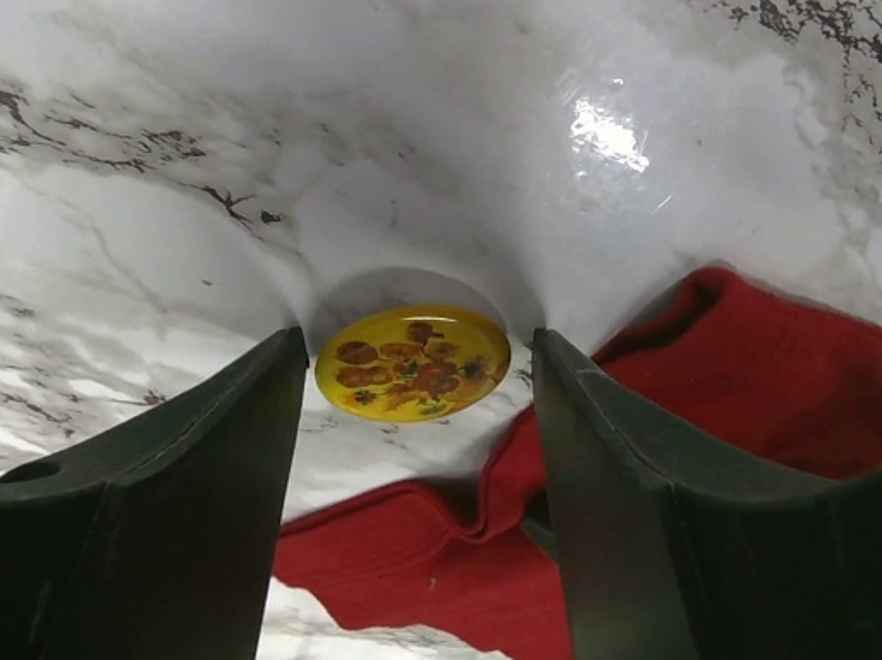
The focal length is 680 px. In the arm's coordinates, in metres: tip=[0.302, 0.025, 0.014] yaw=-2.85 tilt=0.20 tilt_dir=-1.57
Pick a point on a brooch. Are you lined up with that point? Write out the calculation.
Brooch: at (410, 366)
Where the gripper would land: (415, 343)
Offset right in the image: about -0.002 m
Offset up in the image: about -0.006 m
Image right, in the arm's axes = (cos(yaw), sin(yaw)) = (cos(-2.85), sin(-2.85)) = (-0.958, -0.287)
Image up, in the arm's axes = (-sin(yaw), cos(yaw)) = (0.287, -0.958)
Move = offset right * image right + offset up * image up = -0.002 * (-0.958, -0.287) + (-0.006) * (0.287, -0.958) = (0.000, 0.006) m
New position = tip + move = (0.302, 0.025) + (0.000, 0.006) = (0.302, 0.031) m
Distance to move = sqrt(0.000^2 + 0.006^2) = 0.006 m
Lined up (within 0.02 m)? 0.006 < 0.02, so yes
